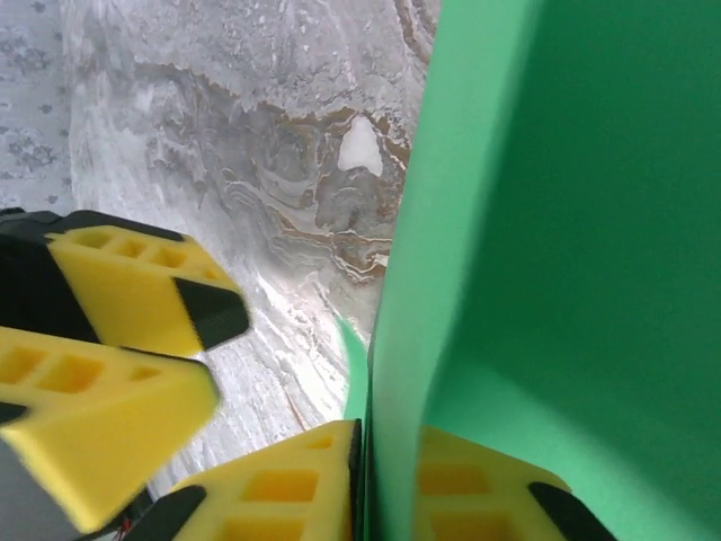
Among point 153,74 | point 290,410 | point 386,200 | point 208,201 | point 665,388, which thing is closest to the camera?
point 665,388

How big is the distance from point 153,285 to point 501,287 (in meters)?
0.101

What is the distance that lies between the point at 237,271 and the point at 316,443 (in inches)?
5.91

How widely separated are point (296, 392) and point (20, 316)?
101mm

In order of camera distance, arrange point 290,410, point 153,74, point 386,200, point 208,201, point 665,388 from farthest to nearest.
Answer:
point 153,74
point 208,201
point 290,410
point 386,200
point 665,388

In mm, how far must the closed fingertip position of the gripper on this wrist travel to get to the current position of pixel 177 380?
45

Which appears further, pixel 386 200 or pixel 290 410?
pixel 290 410

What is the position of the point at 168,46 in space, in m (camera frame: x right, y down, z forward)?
(-0.113, -0.131, 0.255)

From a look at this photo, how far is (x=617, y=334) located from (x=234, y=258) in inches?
6.75

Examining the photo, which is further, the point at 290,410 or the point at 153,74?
the point at 153,74

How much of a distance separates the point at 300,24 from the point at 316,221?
0.234 feet

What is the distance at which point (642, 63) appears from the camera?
0.079m

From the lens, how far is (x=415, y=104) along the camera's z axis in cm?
12.2

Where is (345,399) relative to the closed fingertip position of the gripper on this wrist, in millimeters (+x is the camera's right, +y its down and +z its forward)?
(-7, 11, 65)

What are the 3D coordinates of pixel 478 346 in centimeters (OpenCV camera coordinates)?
(2.9, 1.9, 10.9)

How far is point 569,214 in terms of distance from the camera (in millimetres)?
91

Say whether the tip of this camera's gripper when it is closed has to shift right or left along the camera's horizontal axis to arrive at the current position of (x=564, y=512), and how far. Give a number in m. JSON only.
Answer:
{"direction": "right", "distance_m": 0.025}

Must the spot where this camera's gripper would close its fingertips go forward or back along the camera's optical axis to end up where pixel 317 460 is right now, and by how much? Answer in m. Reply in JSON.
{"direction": "back", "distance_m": 0.023}

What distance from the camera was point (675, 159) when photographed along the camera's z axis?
0.078 metres

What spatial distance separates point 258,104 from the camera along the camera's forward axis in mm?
185

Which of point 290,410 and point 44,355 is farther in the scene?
point 290,410

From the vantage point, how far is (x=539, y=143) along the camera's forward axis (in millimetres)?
93

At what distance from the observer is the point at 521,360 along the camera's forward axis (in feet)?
0.337

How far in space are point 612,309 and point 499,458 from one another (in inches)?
1.59

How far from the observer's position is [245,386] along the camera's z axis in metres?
0.220

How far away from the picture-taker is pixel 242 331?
0.140 m

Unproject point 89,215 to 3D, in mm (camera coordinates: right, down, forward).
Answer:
(-92, -19, 147)
